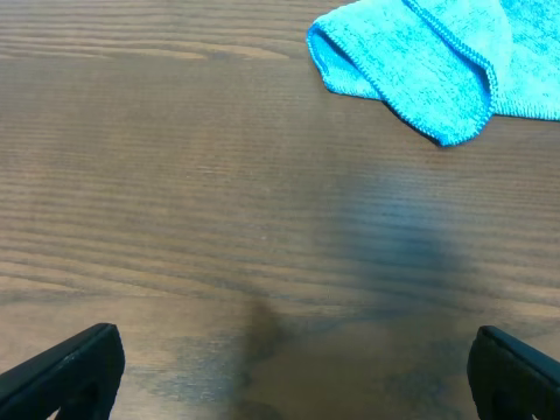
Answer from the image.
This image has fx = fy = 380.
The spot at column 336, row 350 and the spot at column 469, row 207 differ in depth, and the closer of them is the spot at column 336, row 350.
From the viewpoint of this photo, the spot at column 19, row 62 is 296 millimeters away.
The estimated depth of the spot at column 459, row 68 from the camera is 236 millimeters.
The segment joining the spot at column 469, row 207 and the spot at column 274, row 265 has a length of 112 millimeters.
